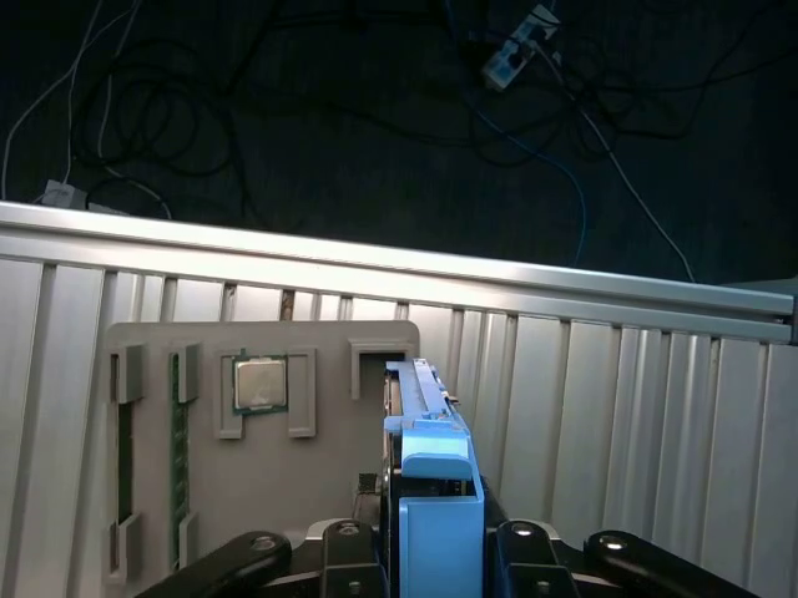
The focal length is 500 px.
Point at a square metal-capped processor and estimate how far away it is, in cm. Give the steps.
Position in the image: (262, 393)
Edges: (260, 356), (260, 411)
Span in pixels = 411 - 356 = 55 px
True span: about 3.6 cm
Depth = focal length * true span / span in pixels = 500 * 3.6 / 55 = 32.7 cm
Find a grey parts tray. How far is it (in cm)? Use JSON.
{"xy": [245, 426], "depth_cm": 32.6}
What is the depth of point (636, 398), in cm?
36.4
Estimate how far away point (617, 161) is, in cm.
124.2
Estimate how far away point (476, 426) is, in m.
0.353
